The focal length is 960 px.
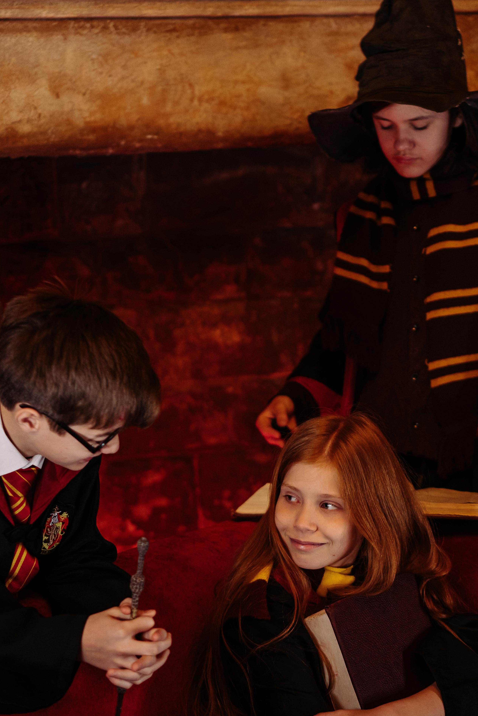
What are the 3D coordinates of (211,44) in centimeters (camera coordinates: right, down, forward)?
(-7, -82, 250)

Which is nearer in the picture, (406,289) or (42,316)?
(42,316)

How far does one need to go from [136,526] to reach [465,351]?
4.51ft

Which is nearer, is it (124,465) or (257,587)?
(257,587)

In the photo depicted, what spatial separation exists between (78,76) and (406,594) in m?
1.56

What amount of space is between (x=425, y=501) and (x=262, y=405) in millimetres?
1275

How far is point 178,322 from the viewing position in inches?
117

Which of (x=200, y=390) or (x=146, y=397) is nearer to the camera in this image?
(x=146, y=397)

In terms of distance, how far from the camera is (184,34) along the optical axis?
249 cm

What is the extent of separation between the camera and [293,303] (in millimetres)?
3062

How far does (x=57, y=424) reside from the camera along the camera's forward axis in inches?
54.2

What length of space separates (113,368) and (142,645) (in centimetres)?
39

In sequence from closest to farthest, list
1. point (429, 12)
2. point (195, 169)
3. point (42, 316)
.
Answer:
1. point (42, 316)
2. point (429, 12)
3. point (195, 169)

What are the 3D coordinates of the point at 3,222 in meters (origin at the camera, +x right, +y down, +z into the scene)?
(-0.69, -0.40, 2.83)

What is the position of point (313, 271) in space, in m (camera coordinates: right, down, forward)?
(0.24, -0.28, 3.07)

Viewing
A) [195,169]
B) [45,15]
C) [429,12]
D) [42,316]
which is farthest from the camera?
[195,169]

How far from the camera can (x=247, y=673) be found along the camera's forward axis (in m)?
1.47

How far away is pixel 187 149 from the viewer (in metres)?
2.53

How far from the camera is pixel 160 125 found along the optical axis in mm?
2503

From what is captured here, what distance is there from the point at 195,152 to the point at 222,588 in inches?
65.5

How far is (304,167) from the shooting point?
9.82 ft

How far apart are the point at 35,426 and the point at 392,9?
122 centimetres

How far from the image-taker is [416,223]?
2114 millimetres
